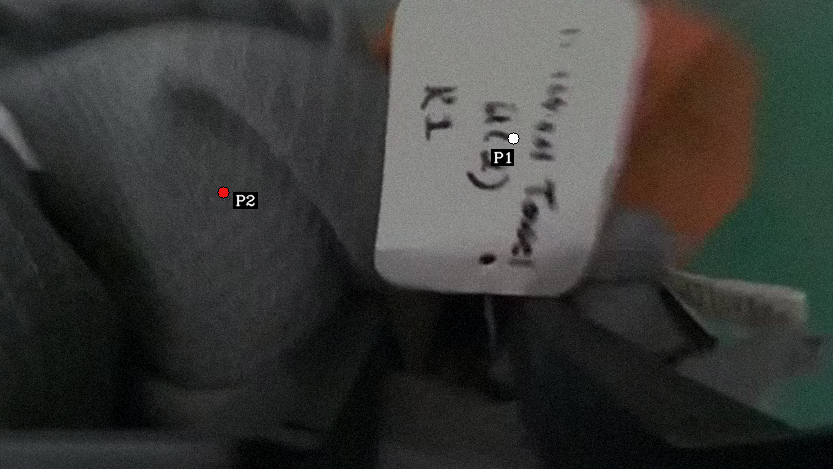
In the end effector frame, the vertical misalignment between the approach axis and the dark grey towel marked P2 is 0.026 m up.
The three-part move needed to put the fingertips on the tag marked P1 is 0.008 m right, 0.036 m up and 0.009 m back.
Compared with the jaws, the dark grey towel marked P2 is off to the left.
